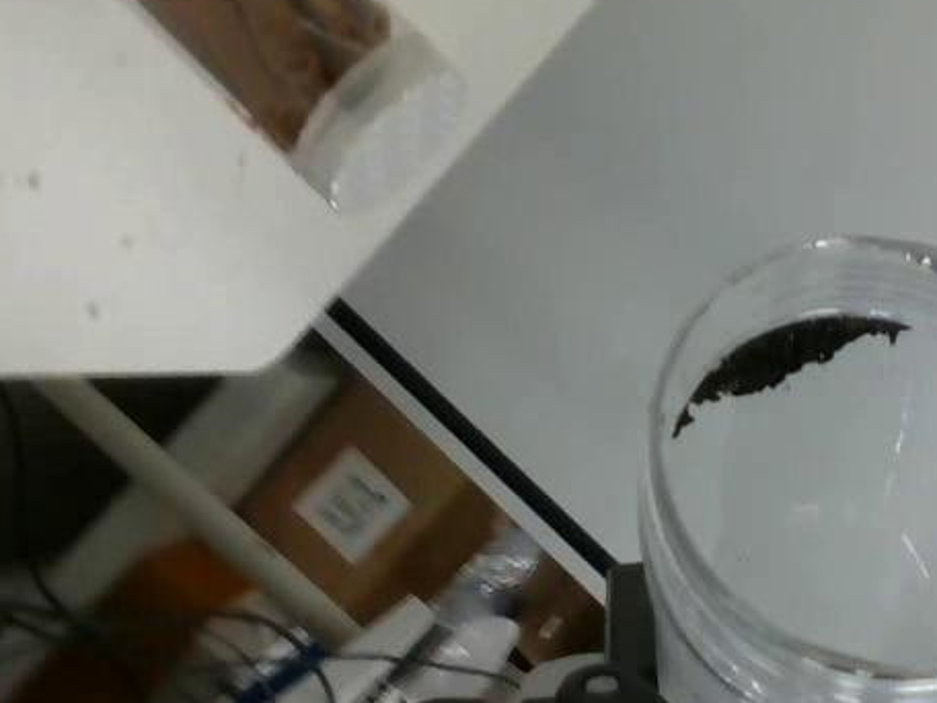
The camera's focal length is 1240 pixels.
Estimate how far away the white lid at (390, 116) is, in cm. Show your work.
Physical span ≈ 5.9 cm
Opposite edges: (317, 190), (445, 62)
Span in the image = √((445 - 317)² + (190 - 62)²) = 181 px
Distance = focal length · physical span / span in the image = 1240 · 5.9 / 181 = 40.4 cm
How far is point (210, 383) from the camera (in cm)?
140.6
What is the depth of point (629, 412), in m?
1.224
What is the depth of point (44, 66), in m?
0.452
